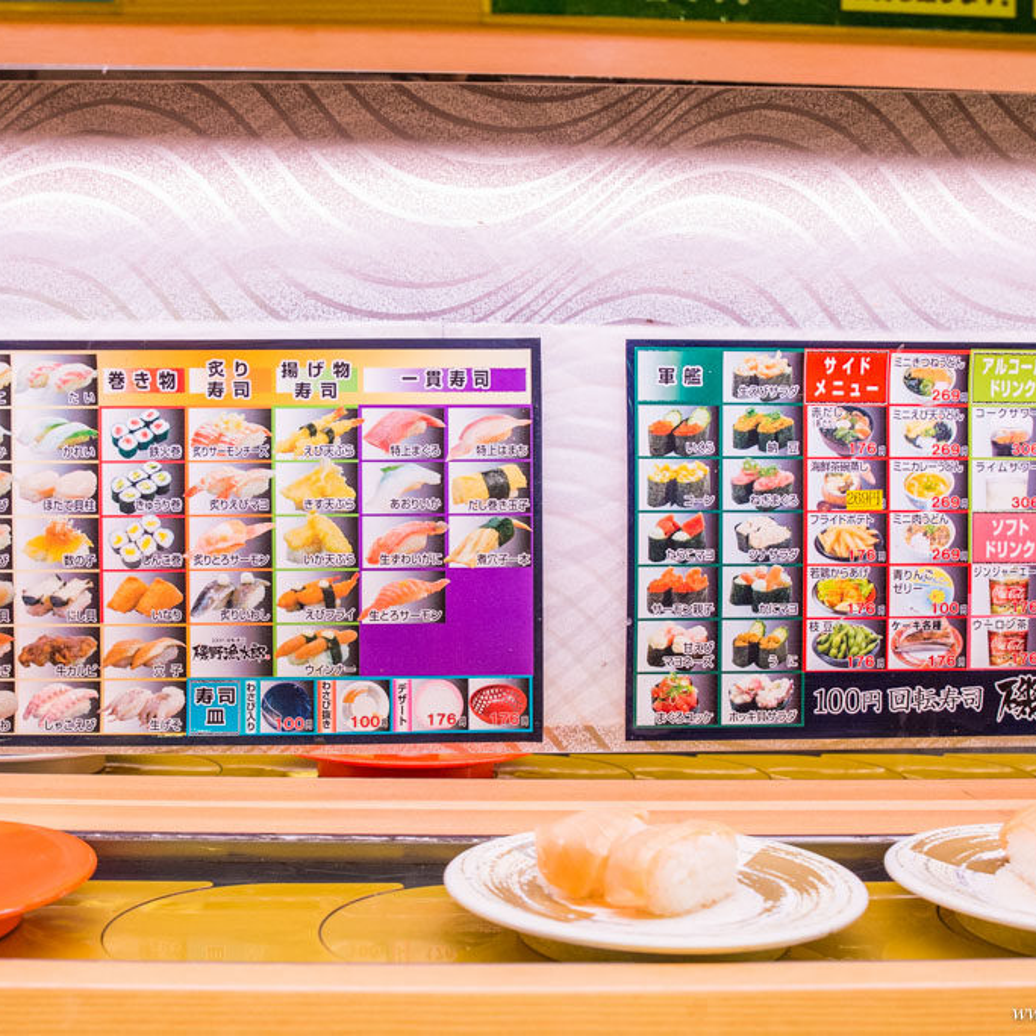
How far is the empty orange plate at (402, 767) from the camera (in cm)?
88.6
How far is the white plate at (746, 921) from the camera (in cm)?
50.4
